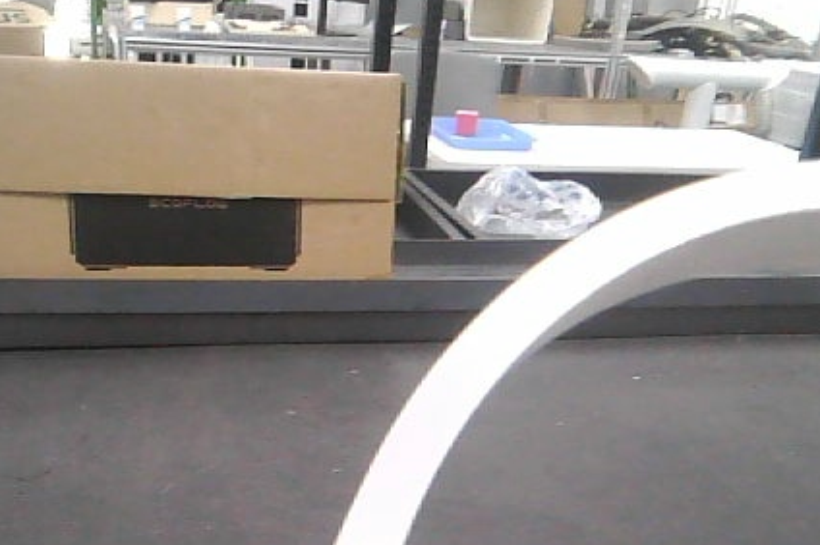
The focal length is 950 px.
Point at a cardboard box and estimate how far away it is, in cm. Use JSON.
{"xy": [95, 169], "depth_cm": 98.8}
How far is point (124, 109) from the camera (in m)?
0.972
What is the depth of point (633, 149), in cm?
241.2
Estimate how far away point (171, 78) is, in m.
0.968
